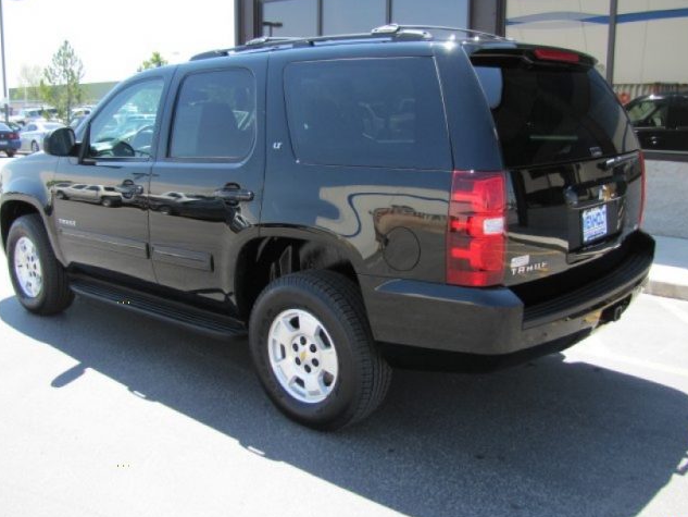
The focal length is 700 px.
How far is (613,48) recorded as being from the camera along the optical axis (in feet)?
29.1

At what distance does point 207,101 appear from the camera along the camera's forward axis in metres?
4.16

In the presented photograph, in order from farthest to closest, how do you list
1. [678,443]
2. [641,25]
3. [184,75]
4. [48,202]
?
1. [641,25]
2. [48,202]
3. [184,75]
4. [678,443]

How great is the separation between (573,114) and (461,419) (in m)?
1.71

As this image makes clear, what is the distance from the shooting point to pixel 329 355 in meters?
3.49

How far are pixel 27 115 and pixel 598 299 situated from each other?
200 feet

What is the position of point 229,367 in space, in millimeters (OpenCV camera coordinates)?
(-746, 710, 4553)

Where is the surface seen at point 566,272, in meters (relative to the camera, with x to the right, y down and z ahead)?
(1.10, 0.07, 3.45)

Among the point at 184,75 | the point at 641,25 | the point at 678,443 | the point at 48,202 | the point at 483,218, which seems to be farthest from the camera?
the point at 641,25

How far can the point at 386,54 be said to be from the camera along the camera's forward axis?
10.8 feet

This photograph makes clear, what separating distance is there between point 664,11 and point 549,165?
6.55 m

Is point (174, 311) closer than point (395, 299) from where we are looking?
No

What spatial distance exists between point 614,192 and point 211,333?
234 centimetres

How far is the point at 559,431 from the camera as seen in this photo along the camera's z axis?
3.66 m

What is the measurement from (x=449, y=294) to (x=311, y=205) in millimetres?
856

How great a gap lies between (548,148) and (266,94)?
1516 mm

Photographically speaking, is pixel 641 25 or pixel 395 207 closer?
pixel 395 207

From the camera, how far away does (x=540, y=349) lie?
10.5ft

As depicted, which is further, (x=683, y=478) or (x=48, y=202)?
(x=48, y=202)

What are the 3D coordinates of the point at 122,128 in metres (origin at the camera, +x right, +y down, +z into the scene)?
(-1.52, -0.89, 4.74)

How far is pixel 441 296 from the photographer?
301 centimetres

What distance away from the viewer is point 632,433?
362 centimetres

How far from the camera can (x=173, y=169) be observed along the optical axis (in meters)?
4.17
